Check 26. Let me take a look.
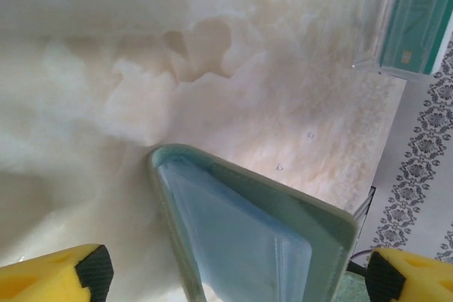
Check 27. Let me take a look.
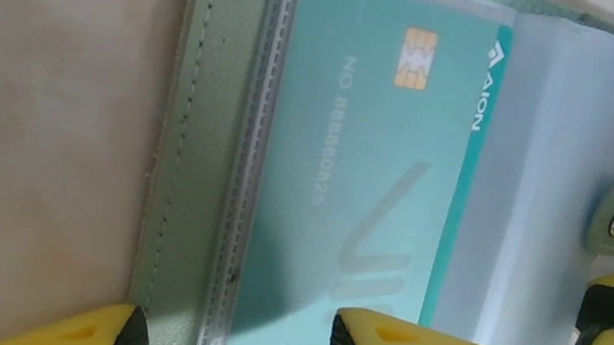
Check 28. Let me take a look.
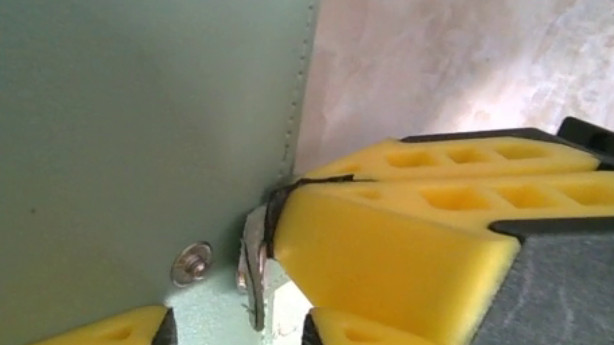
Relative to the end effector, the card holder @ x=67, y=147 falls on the left.
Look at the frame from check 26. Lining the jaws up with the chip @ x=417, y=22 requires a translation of 158 mm to the right and 62 mm up.
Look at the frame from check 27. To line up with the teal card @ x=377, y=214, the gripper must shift right.
